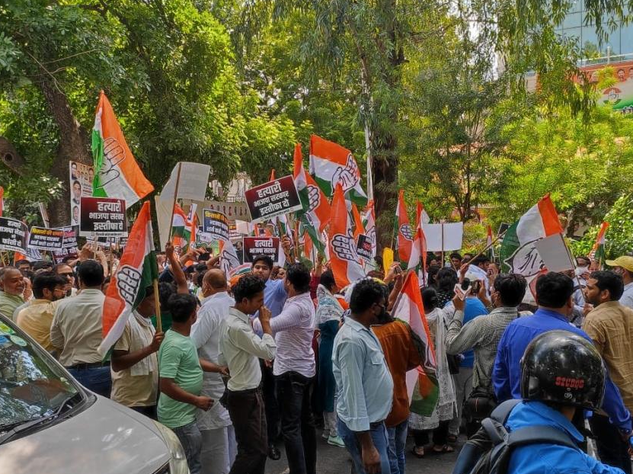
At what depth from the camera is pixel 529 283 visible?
277 inches

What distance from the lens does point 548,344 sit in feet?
6.96

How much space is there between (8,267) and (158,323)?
270 centimetres

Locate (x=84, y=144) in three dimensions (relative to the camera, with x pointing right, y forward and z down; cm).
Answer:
(-632, 1806, -251)

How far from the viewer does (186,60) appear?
17.9 meters

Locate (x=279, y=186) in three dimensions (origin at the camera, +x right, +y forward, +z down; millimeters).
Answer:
(-464, 8233, -630)

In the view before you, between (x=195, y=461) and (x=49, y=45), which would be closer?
(x=195, y=461)

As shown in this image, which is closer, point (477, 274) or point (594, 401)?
point (594, 401)

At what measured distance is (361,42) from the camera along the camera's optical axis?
11082mm

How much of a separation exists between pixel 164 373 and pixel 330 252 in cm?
316

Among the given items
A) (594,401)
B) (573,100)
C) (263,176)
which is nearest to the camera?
(594,401)

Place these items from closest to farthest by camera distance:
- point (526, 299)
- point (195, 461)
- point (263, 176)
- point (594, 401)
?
1. point (594, 401)
2. point (195, 461)
3. point (526, 299)
4. point (263, 176)

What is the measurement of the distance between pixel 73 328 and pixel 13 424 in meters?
1.74

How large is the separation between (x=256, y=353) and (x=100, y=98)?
3390 mm

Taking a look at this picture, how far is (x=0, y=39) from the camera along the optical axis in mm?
12331

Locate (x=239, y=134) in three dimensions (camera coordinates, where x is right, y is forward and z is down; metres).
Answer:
(-2.49, 21.46, -3.32)

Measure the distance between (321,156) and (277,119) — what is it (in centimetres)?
1602

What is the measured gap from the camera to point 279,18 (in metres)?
11.0

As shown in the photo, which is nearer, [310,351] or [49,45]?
[310,351]

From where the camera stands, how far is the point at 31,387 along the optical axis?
3544 millimetres

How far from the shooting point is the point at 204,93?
1889cm

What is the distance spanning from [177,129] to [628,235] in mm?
11556

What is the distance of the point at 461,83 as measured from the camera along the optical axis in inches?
613
